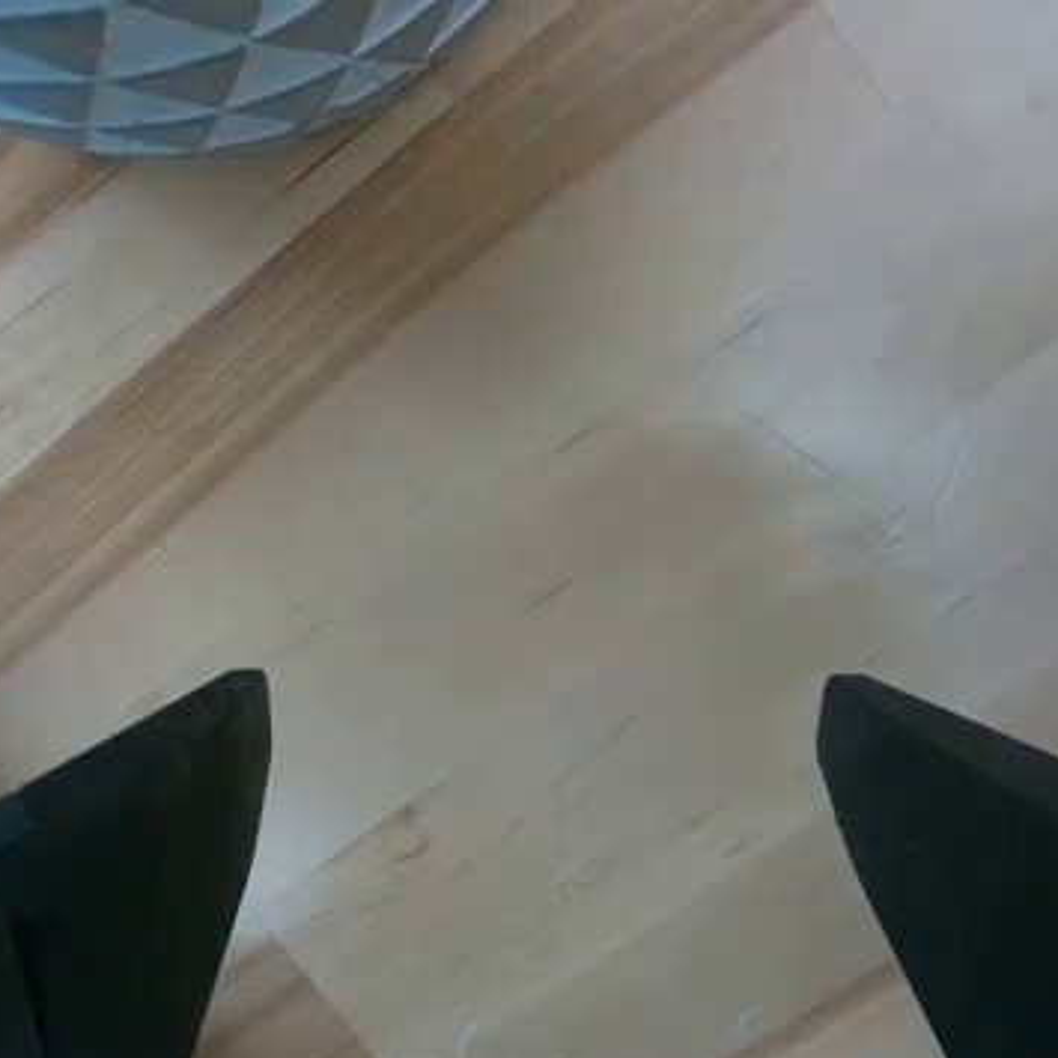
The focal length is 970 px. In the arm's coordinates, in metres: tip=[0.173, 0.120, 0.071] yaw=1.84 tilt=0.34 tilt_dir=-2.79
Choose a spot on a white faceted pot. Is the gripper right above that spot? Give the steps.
White faceted pot: pixel (210, 61)
Going straight down, the gripper lands at: (527, 648)
Gap right in the picture ≈ -0.039 m
Gap up in the picture ≈ 0.076 m
Picture right, in the arm's axes = (cos(yaw), sin(yaw)) = (cos(1.84), sin(1.84)) = (-0.266, 0.964)
Picture up, in the arm's axes = (-sin(yaw), cos(yaw)) = (-0.964, -0.266)
Move = gap right × picture right + gap up × picture up = -0.039 × (-0.266, 0.964) + 0.076 × (-0.964, -0.266) = (-0.063, -0.058) m
Target = tip + move = (0.173, 0.120) + (-0.063, -0.058) = (0.110, 0.062) m
Distance to move = √((-0.063)² + (-0.058)²) = 0.086 m
Lined up (within 0.02 m)? 0.086 ≥ 0.02, so no
